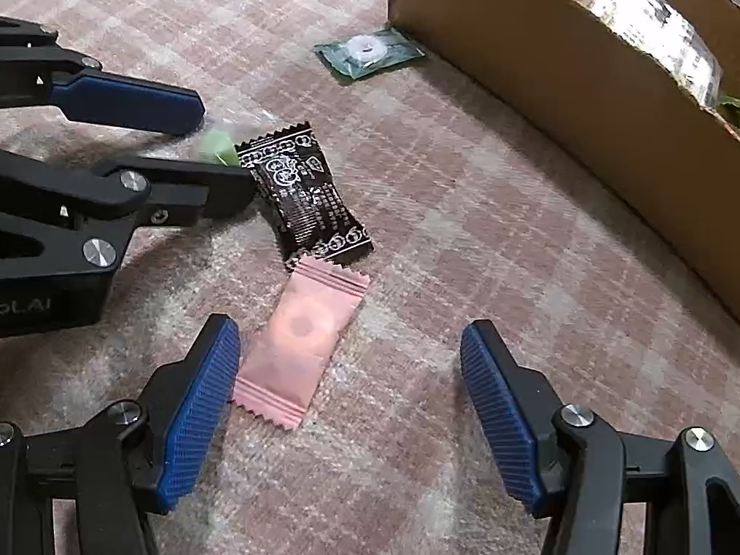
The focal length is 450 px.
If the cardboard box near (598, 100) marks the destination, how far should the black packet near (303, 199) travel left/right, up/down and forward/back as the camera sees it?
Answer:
10.7cm to the right, then 3.7cm up, then 0.1cm forward
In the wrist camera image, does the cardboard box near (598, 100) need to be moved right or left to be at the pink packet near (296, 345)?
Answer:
left
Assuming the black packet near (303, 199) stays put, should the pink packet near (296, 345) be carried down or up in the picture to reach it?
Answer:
up
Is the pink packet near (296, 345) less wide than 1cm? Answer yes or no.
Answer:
no
